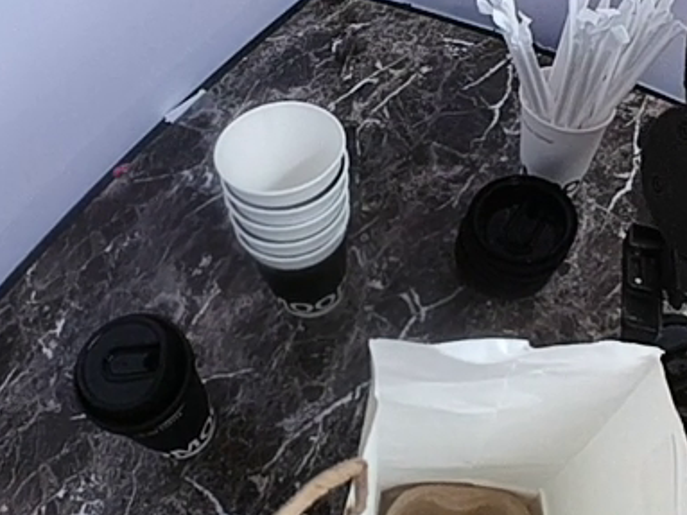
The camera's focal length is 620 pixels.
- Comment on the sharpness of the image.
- The image is a little soft and grainy, but the main objects are still easy to make out.
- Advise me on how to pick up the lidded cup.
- Grip it gently around the sides and keep it upright, so the cup isn't crushed and the lid stays on.
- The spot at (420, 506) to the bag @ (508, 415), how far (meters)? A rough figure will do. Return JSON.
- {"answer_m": 0.17}
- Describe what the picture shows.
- A dark marble-patterned surface holds a stack of paper cups, a lidded black cup, a stack of black lids, a cup full of wrapped straws and an open white paper bag.
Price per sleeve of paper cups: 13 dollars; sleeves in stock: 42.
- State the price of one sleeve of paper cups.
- One sleeve of paper cups costs 13 dollars.
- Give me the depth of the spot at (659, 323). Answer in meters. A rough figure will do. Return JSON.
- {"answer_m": 0.28}
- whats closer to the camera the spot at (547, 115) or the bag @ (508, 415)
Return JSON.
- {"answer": "bag @ (508, 415)"}
